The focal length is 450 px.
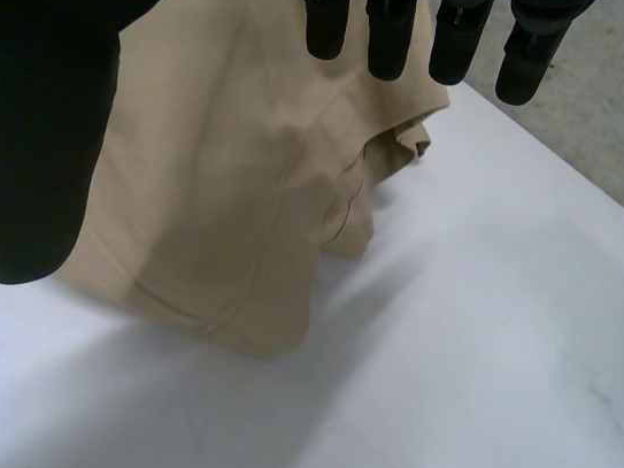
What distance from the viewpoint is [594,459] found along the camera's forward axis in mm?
246

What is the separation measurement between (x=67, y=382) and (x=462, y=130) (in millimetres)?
455

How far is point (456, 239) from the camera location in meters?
0.33

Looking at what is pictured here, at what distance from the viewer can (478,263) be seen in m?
0.33

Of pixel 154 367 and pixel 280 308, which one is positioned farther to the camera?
pixel 280 308

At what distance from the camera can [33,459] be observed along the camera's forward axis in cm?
13.9

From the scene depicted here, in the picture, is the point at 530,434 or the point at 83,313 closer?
the point at 83,313

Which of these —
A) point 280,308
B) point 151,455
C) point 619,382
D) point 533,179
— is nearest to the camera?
point 151,455

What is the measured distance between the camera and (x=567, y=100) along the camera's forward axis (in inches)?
22.69

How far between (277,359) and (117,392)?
6.7 centimetres

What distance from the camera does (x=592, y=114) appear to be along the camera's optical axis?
566 millimetres

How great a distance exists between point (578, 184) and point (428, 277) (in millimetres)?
374

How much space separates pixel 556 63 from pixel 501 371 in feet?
1.54

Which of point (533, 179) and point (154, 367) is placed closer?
point (154, 367)

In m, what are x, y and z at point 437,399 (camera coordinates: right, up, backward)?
(0.063, -0.083, -0.226)

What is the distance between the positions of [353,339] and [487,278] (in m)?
0.14

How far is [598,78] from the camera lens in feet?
1.80

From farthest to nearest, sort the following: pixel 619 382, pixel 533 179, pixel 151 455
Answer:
pixel 533 179 > pixel 619 382 > pixel 151 455

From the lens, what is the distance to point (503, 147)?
522mm

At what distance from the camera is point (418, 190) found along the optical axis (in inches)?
14.13

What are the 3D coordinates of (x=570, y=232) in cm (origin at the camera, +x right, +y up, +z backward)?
(24.9, 0.1, -43.7)

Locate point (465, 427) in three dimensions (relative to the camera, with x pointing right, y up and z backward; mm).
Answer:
(76, -95, -222)

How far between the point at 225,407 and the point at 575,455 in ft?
0.64
